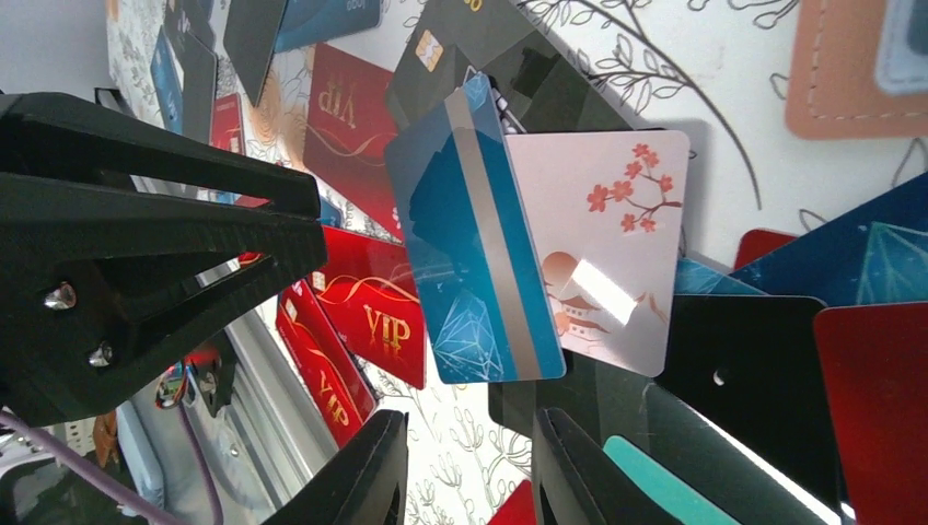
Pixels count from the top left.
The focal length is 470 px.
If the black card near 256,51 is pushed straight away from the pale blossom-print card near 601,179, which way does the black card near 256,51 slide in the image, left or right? left
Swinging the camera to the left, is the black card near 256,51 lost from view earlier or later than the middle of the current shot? later
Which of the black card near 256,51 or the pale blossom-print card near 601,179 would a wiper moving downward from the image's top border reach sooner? the black card
